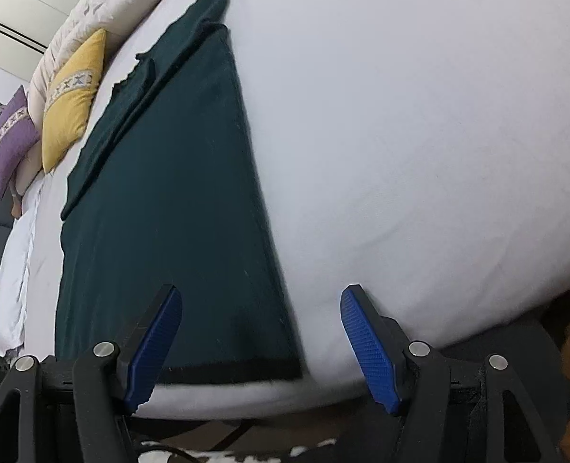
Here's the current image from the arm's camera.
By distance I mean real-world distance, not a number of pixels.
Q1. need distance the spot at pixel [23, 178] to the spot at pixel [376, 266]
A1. They're about 174.5 cm apart.

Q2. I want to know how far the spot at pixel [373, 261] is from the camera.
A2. Estimated at 12.4 cm.

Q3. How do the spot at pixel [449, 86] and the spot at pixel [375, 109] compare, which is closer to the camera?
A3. The closer one is the spot at pixel [449, 86].

